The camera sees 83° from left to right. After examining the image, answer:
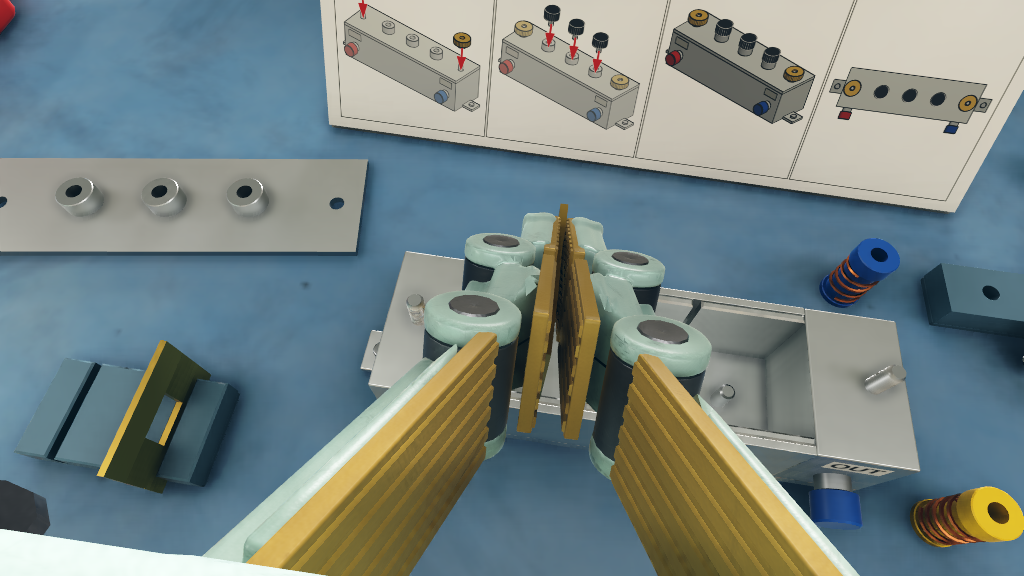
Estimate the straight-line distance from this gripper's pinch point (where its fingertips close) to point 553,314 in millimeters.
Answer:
13

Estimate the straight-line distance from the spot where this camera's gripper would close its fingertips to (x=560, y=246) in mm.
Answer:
20

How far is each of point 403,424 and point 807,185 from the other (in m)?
0.374

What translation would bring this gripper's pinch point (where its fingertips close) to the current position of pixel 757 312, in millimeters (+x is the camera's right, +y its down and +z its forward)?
(104, 16, 84)

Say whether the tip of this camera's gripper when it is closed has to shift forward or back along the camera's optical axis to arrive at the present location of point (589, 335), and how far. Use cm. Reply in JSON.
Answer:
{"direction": "back", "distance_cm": 7.0}

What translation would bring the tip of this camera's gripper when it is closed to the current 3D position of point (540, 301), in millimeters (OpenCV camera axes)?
(-9, 7, -65)

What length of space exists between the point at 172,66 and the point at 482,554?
40.7cm

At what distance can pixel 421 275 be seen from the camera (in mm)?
289

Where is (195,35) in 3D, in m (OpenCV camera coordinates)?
(-0.244, -0.195, 0.448)

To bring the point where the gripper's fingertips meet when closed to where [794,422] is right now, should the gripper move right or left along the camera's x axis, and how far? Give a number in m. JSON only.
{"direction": "right", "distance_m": 0.119}

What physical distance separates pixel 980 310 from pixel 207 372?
43.1 cm

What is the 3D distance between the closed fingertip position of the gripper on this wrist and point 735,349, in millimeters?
166

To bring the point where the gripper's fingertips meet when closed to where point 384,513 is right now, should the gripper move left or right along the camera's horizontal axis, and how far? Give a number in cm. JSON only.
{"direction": "left", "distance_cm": 3.3}

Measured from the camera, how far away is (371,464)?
0.076 metres

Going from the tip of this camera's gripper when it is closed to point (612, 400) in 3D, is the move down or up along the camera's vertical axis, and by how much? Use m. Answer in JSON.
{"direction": "down", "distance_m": 0.028}

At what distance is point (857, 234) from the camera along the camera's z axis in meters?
0.375

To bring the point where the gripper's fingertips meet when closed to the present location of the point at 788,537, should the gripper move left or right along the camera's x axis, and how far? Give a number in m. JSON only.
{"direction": "right", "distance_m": 0.019}

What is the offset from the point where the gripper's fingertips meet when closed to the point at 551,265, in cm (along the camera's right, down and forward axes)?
(-0.5, -0.2, -4.0)

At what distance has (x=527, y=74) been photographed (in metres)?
0.367

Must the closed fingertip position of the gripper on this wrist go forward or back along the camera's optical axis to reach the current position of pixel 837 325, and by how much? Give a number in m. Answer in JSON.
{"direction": "forward", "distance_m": 0.081}
